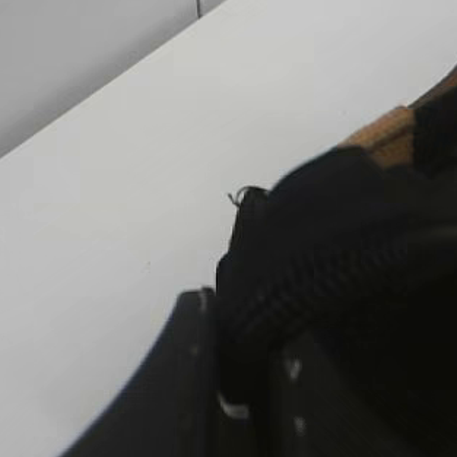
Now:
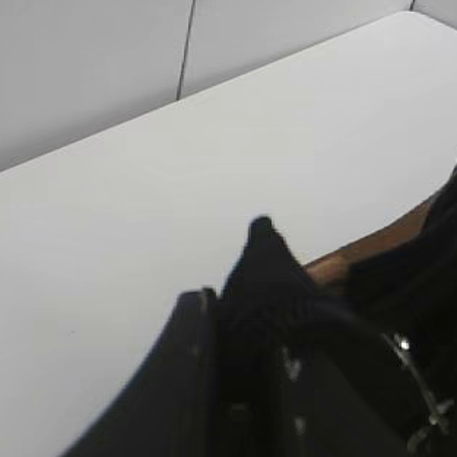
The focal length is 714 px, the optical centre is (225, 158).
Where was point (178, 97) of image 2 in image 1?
[200, 13]
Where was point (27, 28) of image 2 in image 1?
out of view
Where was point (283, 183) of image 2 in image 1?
[325, 74]
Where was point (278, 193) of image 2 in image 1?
[322, 86]
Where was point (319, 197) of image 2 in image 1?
[365, 80]
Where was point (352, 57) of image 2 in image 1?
out of view
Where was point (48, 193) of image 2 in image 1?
[89, 141]
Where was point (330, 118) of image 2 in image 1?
out of view
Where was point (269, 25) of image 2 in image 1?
out of view
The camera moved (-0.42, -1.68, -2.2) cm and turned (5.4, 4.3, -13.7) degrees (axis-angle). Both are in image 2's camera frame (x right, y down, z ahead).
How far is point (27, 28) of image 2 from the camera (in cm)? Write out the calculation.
Match in image 1: out of view, so can't triangulate
Depth by eye: about 47.3 cm
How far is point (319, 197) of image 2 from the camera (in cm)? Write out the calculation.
Match in image 1: (365, 80)
Lens distortion: small
Without the rotation = (365, 80) rotated by (-5.4, -4.3, 13.7) degrees = (316, 176)
Disparity in y = 176 - 197 = -21 px
Pixels from centre = 176 - 158 = 18 px
Depth = (focal length * move down - pixels from centre * move ahead) / disparity = (714 * (-1.68) - 18 * (-2.2)) / (-21) = (-1199.52 - (-39.6)) / (-21) = -1159.92 / (-21) = 55.2 cm
